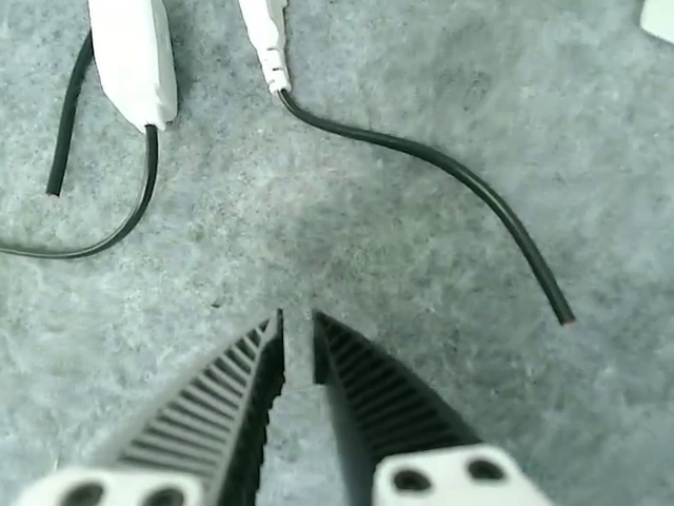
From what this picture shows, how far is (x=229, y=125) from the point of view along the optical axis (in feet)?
0.587

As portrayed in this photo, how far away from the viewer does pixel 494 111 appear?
15.7cm

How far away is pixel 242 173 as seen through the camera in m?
0.175

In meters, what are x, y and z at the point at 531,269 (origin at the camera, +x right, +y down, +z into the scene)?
(0.061, 0.005, 0.148)

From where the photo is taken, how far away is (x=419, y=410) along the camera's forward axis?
0.299 feet

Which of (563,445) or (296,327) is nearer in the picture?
(563,445)

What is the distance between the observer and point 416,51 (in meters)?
0.166

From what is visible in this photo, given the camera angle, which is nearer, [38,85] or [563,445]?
[563,445]

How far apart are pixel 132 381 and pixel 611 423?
0.158 m

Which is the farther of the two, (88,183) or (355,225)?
(88,183)

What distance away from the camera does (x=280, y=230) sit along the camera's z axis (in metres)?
0.169

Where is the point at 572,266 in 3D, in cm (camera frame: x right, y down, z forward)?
(7.2, 0.4, 14.6)

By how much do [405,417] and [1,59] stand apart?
0.234 metres

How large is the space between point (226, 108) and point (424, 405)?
13.5cm

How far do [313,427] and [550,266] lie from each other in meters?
0.091

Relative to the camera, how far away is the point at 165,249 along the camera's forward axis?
0.586 ft

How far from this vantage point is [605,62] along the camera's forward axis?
15.1 cm
